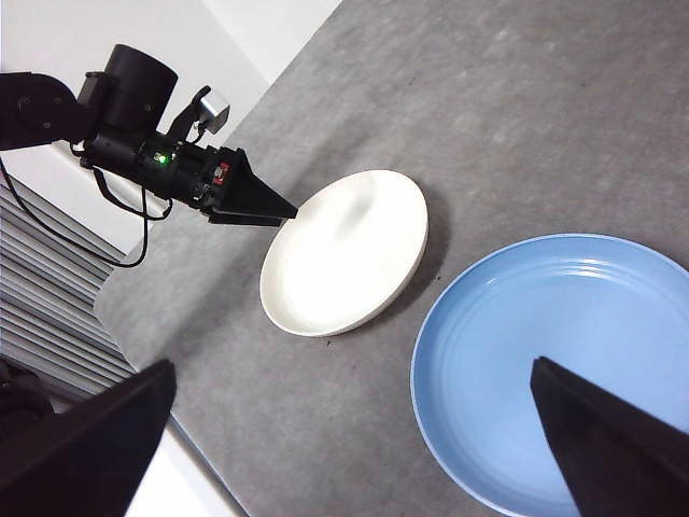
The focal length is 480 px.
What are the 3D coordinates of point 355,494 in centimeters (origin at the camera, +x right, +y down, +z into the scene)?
(0.2, 17.7, 36.3)

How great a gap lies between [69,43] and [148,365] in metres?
0.98

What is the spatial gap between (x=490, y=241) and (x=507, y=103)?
0.585 ft

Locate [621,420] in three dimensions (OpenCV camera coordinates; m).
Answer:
(0.049, 0.030, 0.089)

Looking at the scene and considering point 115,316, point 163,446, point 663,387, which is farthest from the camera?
point 115,316

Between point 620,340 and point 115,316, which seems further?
point 115,316

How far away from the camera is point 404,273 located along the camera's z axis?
450 mm

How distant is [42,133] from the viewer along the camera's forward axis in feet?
1.26

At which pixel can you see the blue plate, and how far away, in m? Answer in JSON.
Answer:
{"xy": [517, 323], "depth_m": 0.363}

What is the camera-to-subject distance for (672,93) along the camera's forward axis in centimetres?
41.2

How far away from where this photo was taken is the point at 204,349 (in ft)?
1.83

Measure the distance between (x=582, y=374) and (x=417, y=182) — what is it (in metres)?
0.27

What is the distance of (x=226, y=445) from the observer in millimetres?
457

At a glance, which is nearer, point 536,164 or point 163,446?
point 536,164

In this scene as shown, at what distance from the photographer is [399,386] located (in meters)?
0.39

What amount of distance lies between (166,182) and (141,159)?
2.7cm

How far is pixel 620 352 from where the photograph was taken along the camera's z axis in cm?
31.7

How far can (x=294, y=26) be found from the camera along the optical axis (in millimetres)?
1301
